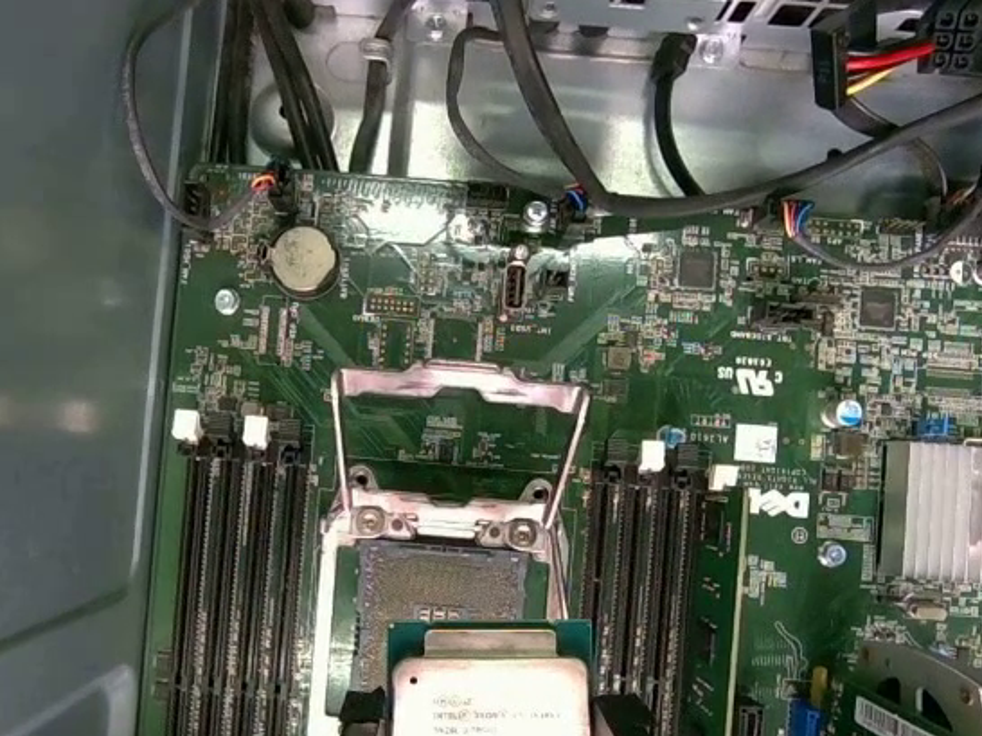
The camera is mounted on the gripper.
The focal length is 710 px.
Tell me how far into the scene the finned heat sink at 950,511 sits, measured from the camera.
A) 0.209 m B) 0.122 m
A
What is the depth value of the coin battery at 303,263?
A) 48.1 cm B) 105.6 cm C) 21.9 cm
C
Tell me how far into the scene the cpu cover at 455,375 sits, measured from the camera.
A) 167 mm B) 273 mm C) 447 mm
A
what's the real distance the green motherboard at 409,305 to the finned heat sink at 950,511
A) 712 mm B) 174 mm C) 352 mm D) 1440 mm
B
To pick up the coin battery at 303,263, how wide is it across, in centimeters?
2.0 cm
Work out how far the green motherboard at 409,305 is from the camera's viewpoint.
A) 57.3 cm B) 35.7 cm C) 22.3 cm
C
